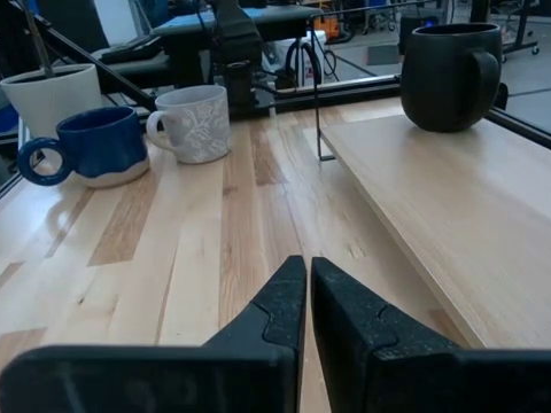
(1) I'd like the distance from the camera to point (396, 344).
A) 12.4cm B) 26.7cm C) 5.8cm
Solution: C
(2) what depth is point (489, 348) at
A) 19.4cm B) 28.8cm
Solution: A
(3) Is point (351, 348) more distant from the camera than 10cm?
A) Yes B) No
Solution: B
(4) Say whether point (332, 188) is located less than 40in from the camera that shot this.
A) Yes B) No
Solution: A
